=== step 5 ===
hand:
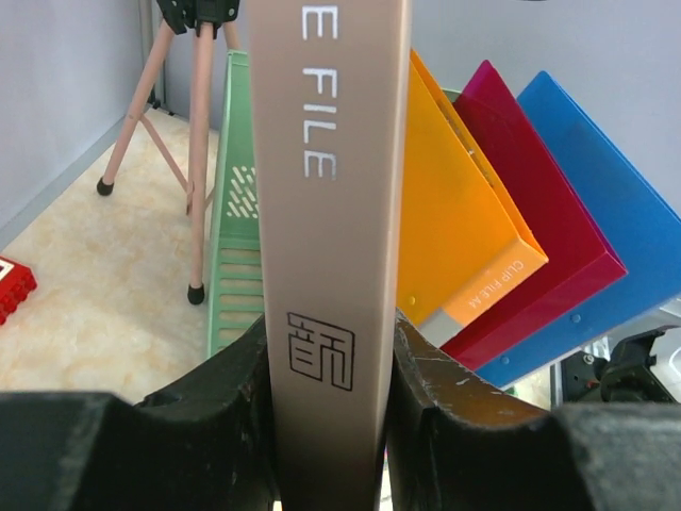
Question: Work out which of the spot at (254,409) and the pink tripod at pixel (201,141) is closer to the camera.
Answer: The spot at (254,409)

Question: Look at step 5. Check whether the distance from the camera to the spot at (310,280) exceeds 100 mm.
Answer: No

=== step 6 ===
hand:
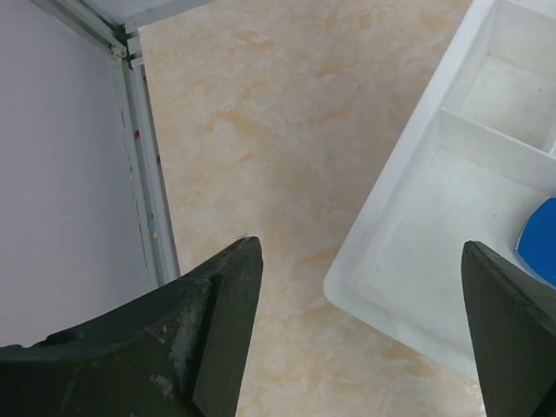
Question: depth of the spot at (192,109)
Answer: 552 mm

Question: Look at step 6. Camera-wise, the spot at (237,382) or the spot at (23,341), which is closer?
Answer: The spot at (237,382)

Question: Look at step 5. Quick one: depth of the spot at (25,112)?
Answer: 536 mm

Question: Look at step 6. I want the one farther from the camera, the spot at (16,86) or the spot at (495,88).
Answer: The spot at (16,86)

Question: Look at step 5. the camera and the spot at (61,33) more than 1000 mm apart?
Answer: No

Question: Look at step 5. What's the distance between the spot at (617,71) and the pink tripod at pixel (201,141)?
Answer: 538 mm

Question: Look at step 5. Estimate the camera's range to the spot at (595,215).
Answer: 417 mm

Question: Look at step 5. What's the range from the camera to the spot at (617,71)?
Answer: 602 mm

